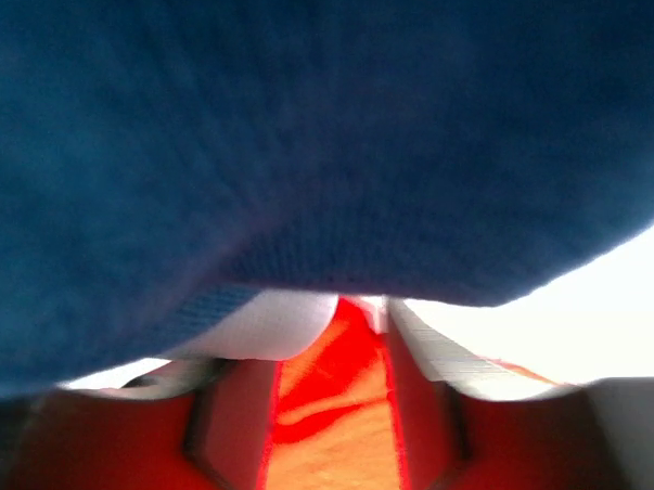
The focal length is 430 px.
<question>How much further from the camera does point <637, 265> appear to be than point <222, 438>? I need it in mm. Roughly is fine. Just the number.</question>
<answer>96</answer>
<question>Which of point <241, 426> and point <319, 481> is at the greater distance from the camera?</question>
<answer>point <319, 481></answer>
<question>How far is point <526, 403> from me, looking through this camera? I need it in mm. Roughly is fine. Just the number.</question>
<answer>41</answer>
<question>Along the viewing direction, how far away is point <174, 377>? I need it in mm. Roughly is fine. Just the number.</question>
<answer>74</answer>
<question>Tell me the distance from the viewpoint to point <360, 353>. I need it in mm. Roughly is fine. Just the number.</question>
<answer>169</answer>
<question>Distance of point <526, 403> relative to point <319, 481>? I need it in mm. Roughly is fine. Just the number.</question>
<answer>180</answer>
